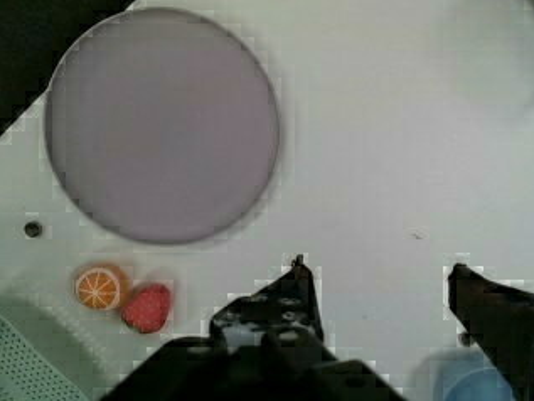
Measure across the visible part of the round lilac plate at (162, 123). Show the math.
Physical size: about 22.2 cm
Opposite edges: (46, 125), (278, 125)
Size in the image = 278 - 46 = 232 px
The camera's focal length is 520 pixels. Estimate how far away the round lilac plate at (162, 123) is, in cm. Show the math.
Depth = focal length * physical size / size in the image = 520 * 22.2 / 232 = 49.8 cm
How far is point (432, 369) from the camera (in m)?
0.523
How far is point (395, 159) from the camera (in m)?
0.529
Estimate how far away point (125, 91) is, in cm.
50.0
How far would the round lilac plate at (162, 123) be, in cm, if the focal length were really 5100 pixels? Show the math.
Depth = focal length * physical size / size in the image = 5100 * 22.2 / 232 = 488.0 cm
